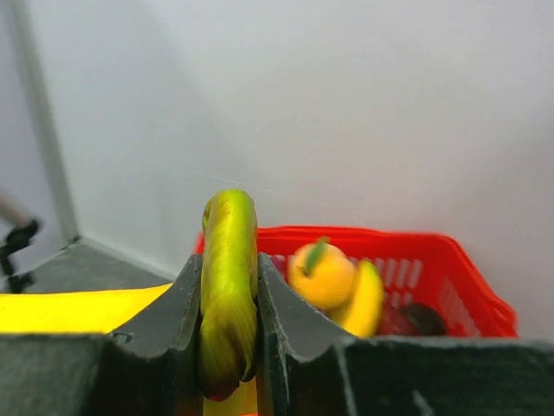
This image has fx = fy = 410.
Find the distance between the point at (393,326) and the camera. Give it in m.
0.432 meters
From where this photo was taken, how far away is the point at (104,94) (m)?
0.727 meters
Quick check: how far is the point at (510,208) from the point at (350,278) (m)?
0.204 meters
